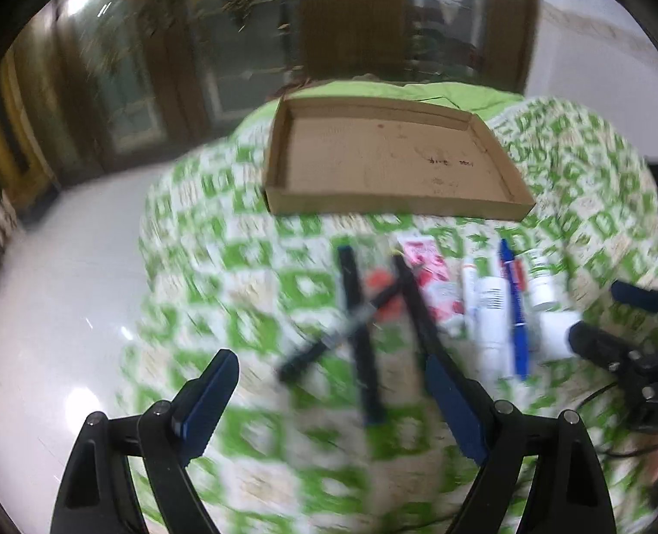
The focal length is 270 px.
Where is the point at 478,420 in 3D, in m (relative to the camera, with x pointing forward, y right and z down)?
(0.060, 0.044, 0.045)

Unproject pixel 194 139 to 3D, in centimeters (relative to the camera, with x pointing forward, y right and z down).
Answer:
(117.9, -72.1, -69.1)

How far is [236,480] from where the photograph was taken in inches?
4.69

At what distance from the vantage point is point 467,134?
1.142 feet

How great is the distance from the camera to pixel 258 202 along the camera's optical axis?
0.265 meters

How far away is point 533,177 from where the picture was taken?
0.960 ft

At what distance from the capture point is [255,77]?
0.933 meters

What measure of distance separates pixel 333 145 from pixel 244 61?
1.003 metres

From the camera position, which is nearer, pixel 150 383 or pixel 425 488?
pixel 425 488

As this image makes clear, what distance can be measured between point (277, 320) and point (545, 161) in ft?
1.492

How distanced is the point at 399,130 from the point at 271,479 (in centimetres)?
41.2

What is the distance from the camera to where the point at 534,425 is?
0.174ft

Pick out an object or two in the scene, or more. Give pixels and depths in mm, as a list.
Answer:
- black pen (335, 333): 184 mm
- black marker (360, 333): 181 mm

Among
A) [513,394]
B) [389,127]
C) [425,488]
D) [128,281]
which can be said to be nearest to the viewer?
[425,488]

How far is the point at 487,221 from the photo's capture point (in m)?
0.258

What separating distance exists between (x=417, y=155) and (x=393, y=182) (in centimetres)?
7.1

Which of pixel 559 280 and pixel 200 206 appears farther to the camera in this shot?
pixel 200 206

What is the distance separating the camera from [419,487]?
0.116 m
